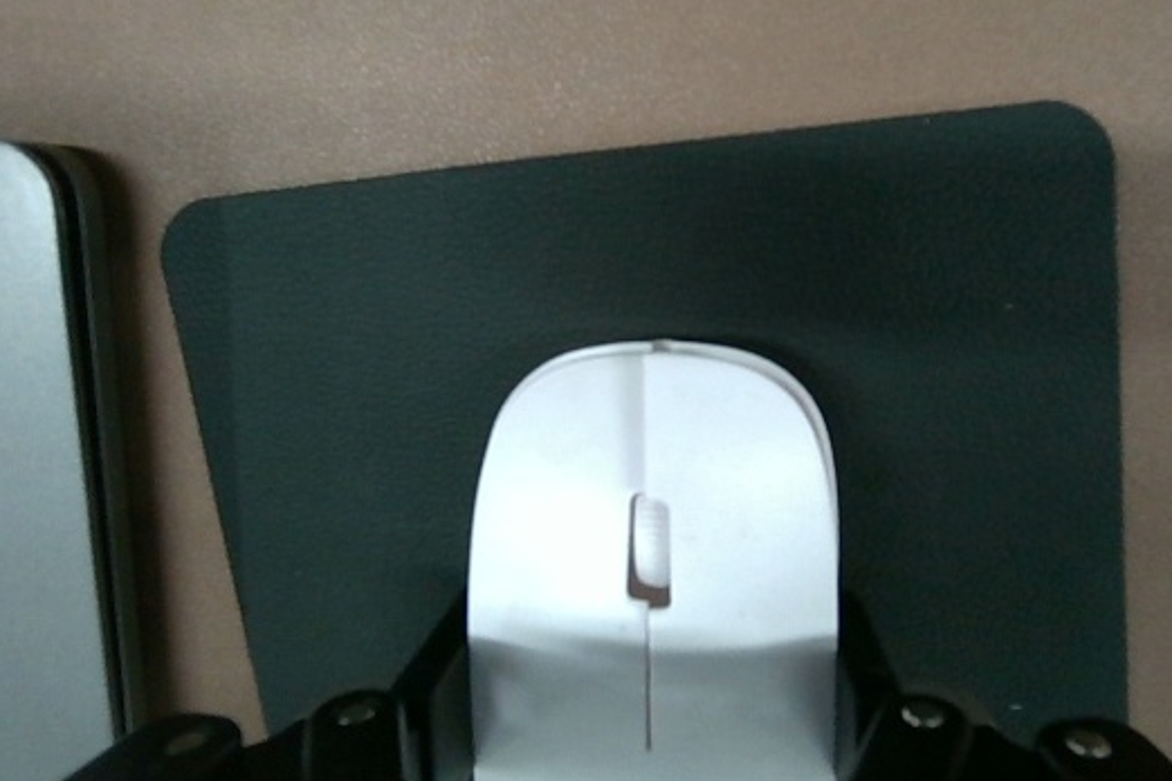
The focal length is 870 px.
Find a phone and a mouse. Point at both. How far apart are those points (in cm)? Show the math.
Phone: at (66, 683), depth ≈ 15.6 cm
Mouse: at (654, 535), depth ≈ 12.6 cm
Offset across the image ≈ 11.4 cm
Depth offset = 15.6 − 12.6 = 3.0 cm
Straight-line distance = √(offset across the image² + depth offset²) = √(11.4² + 3.0²) = 11.8 cm
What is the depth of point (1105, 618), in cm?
15.4
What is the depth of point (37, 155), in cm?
13.9
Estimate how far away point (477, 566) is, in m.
0.128
